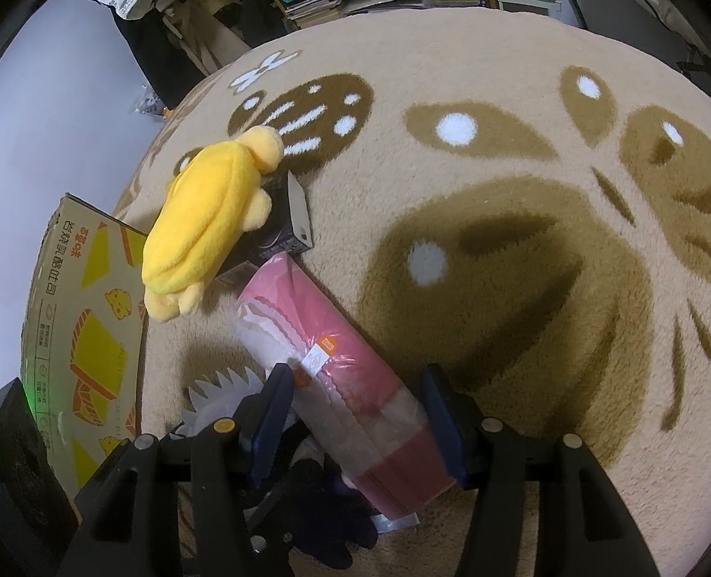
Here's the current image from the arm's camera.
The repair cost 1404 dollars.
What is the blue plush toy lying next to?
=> The plush toy is yellow, not blue, and it lies next to a small dark box.
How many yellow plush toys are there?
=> Just one
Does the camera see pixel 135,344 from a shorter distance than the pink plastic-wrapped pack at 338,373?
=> No.
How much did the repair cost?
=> 1404 dollars
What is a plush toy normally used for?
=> It is normally used for play, cuddling or decoration.
